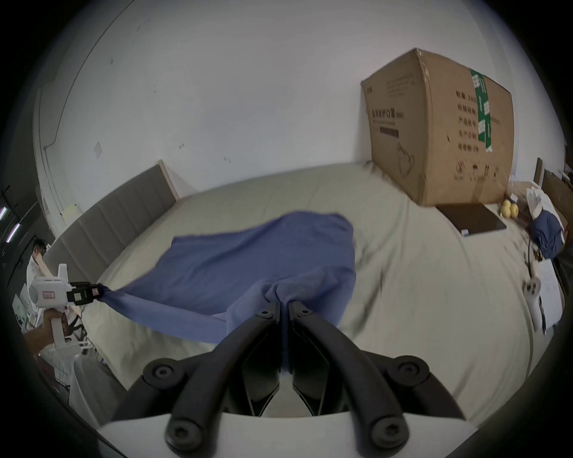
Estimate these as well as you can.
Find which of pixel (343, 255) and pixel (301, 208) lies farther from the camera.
pixel (301, 208)

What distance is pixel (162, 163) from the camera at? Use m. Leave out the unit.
1.079

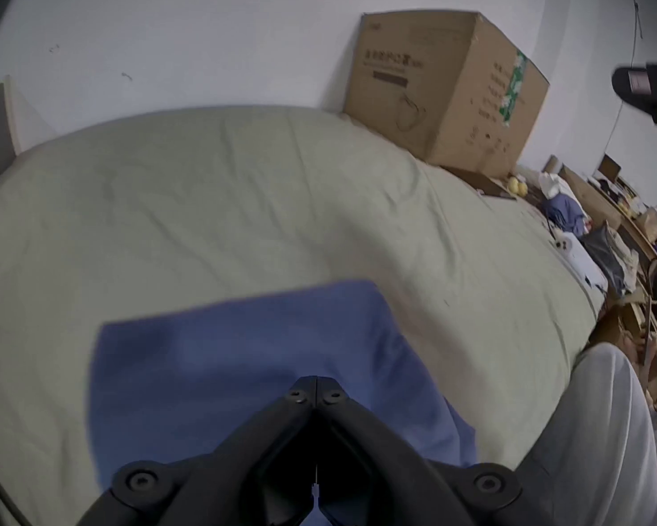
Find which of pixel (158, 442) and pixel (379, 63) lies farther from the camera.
pixel (379, 63)

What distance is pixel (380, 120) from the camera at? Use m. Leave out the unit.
0.818

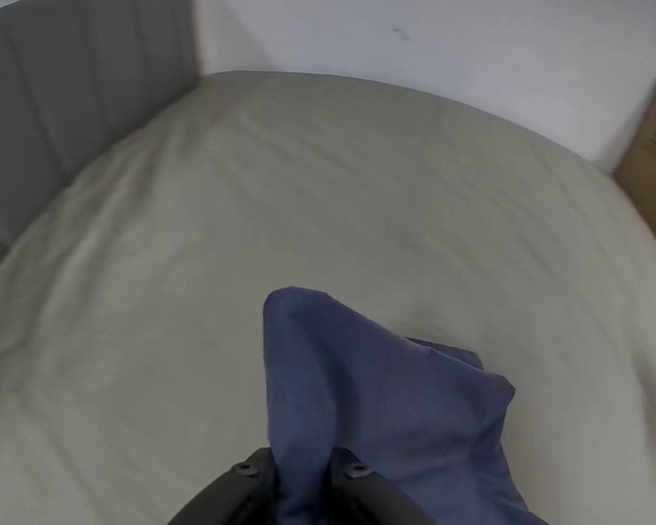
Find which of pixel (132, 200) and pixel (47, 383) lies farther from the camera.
pixel (132, 200)

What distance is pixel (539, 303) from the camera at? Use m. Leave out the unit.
0.301

